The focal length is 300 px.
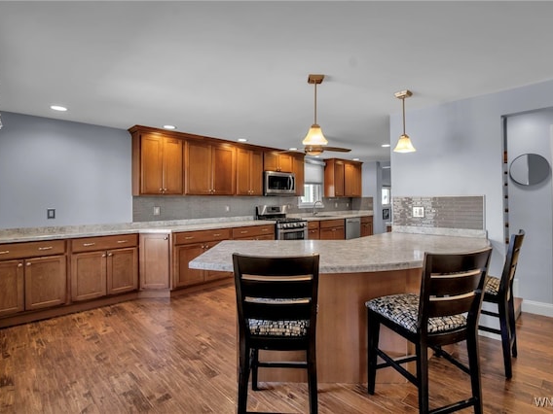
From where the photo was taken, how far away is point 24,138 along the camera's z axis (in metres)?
3.44

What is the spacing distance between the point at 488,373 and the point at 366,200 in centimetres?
622

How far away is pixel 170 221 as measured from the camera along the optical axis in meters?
4.55

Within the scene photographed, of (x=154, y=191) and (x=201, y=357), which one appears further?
(x=154, y=191)

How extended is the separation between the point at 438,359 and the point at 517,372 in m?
0.48

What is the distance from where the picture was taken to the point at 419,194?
3.20m

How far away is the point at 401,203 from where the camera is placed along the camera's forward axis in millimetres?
3304

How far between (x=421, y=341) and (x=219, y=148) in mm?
4110

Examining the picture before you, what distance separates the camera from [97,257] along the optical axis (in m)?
3.53

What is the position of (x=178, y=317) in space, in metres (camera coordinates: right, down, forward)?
(-1.05, 1.18, 3.26)

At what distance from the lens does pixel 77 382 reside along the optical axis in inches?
82.1

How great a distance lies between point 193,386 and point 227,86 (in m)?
2.33

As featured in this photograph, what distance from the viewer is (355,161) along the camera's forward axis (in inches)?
302

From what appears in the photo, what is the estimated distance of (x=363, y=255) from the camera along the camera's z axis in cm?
194

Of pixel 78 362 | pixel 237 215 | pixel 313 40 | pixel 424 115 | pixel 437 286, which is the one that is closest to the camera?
pixel 437 286

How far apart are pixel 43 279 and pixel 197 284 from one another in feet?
5.53

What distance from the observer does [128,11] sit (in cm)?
161

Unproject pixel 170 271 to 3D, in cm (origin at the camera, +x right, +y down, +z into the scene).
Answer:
(-134, 82, 388)

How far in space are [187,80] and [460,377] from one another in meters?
2.99

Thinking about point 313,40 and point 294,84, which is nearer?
point 313,40

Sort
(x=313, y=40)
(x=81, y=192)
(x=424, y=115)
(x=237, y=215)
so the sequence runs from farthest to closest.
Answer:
1. (x=237, y=215)
2. (x=81, y=192)
3. (x=424, y=115)
4. (x=313, y=40)

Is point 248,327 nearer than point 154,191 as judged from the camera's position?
Yes

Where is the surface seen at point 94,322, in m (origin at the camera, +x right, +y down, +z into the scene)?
(-1.87, 1.19, 3.16)
